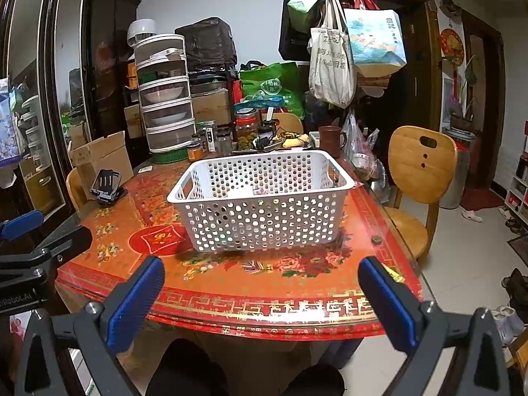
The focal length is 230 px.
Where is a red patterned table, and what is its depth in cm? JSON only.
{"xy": [264, 292], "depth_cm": 32.6}
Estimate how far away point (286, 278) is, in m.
0.348
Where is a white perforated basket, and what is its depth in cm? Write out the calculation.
Position in the image: (264, 203)
Opposite edges: (175, 209), (347, 193)
Span in the image = sqrt((347 - 175)^2 + (209 - 193)^2) = 173 px
Actual span: about 27.6 cm
Depth = focal length * actual span / span in the image = 230 * 27.6 / 173 = 36.7 cm
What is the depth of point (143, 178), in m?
0.833
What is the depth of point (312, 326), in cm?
26.5
